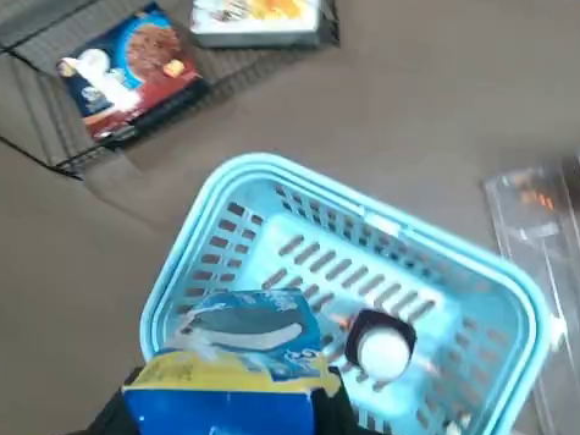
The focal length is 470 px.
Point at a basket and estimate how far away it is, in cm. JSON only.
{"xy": [270, 222], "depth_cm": 59.5}
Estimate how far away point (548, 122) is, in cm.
55.1
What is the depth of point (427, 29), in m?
0.585
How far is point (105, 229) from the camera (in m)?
0.645
